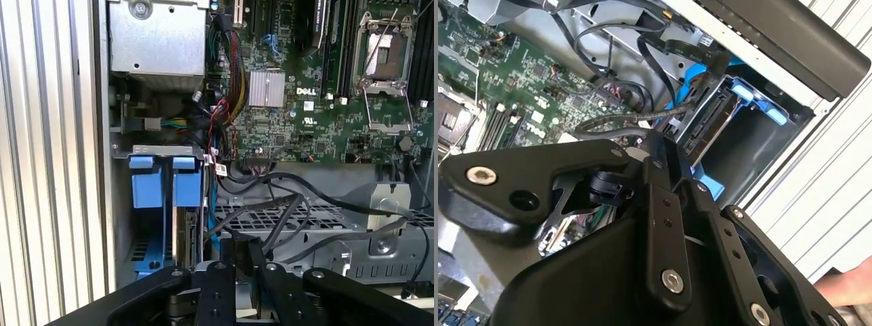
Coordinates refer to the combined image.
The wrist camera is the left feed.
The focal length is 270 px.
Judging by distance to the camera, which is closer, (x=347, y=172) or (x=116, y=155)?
(x=116, y=155)

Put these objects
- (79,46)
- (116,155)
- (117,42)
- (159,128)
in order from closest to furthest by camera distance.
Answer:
(117,42) → (116,155) → (159,128) → (79,46)

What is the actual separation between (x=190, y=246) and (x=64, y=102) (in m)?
0.239

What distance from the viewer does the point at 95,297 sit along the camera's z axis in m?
0.370

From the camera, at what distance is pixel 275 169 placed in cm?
36.8

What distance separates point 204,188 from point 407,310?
0.153 meters

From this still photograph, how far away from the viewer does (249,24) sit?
31.8 cm

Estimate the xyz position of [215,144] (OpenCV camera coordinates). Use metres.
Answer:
(-0.001, -0.024, 0.297)

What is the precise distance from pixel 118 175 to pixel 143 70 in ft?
0.269

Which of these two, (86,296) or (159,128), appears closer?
(159,128)

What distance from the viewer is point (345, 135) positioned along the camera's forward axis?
365 mm

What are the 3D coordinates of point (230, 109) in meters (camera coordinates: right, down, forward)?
(0.015, -0.060, 0.280)

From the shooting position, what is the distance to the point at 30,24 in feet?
0.999

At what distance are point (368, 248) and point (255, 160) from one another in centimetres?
16.7

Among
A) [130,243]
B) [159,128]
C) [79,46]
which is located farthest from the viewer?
[79,46]

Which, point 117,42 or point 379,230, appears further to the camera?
point 379,230

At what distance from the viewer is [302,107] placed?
0.348 m

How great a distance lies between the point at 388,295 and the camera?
0.290 ft

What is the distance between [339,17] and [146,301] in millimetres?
363

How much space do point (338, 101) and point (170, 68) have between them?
0.790ft

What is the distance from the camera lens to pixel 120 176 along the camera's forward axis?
217mm

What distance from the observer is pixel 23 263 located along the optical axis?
13.68 inches

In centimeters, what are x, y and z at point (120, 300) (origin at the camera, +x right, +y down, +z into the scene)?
(-3.2, 4.4, 8.8)
